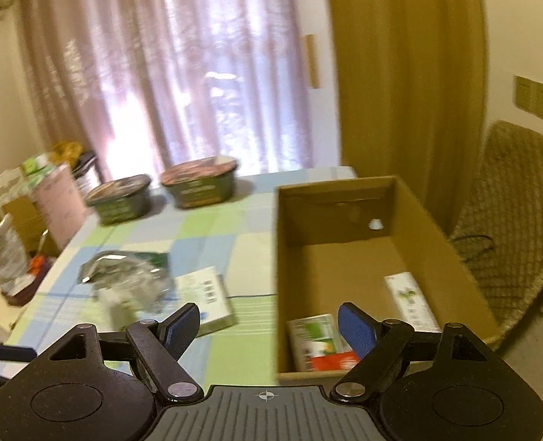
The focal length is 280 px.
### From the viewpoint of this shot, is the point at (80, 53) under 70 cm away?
no

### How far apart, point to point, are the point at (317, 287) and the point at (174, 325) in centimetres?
36.9 cm

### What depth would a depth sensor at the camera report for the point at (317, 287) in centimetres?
44.8 cm

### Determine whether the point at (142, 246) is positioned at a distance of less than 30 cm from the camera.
no

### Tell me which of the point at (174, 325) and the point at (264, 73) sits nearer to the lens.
the point at (174, 325)

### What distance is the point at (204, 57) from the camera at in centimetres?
136.4 cm

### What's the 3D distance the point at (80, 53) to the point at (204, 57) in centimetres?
81.2 cm

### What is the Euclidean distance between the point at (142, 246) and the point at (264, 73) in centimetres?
120.2 cm

